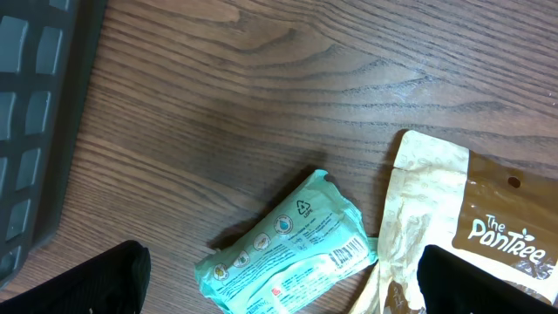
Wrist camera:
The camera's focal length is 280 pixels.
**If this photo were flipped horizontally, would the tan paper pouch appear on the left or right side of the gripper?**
left

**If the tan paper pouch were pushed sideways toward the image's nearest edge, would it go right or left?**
right

